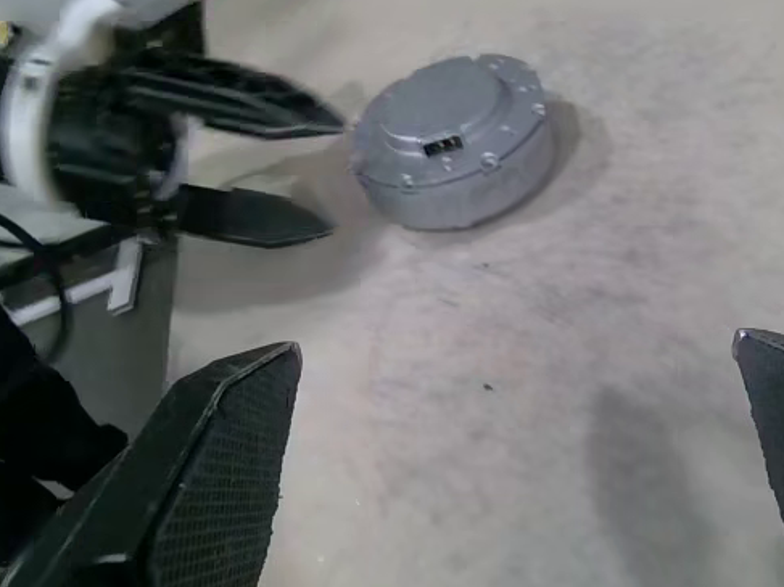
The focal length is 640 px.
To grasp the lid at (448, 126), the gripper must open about 9 cm.
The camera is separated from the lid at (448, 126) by 26 cm.
